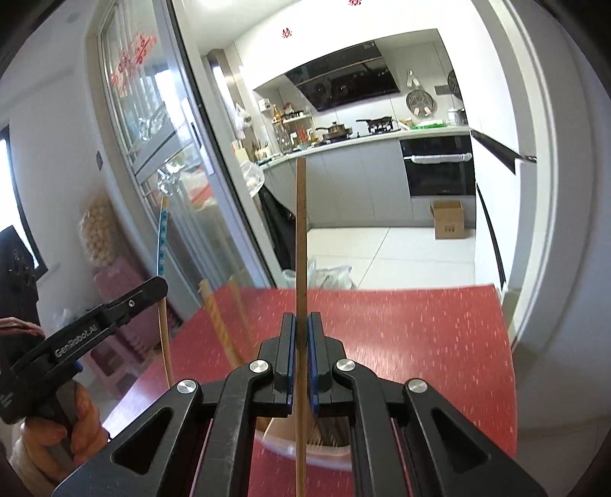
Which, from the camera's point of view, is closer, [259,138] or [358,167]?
[358,167]

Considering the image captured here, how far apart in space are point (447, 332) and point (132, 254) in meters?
1.65

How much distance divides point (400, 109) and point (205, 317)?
220.1cm

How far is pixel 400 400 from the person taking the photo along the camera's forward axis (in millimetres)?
62

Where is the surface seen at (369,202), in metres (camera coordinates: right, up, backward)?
(0.588, 0.497, -1.884)

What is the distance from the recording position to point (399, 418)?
0.06 meters

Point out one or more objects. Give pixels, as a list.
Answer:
- plain wooden chopstick [301, 237]

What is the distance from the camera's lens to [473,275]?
1.11m

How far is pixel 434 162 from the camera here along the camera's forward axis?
1360 millimetres

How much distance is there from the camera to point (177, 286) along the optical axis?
1.17m

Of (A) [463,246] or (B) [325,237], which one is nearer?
(A) [463,246]

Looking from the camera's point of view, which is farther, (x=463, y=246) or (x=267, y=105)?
(x=267, y=105)

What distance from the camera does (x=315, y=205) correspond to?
87.08 inches

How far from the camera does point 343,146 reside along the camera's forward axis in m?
1.71

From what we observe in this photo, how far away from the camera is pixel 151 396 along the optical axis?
387mm

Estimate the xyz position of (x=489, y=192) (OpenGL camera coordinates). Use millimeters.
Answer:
(651, 233, -582)

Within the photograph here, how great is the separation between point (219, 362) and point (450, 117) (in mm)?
2219

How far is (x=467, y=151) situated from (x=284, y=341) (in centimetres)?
178.7
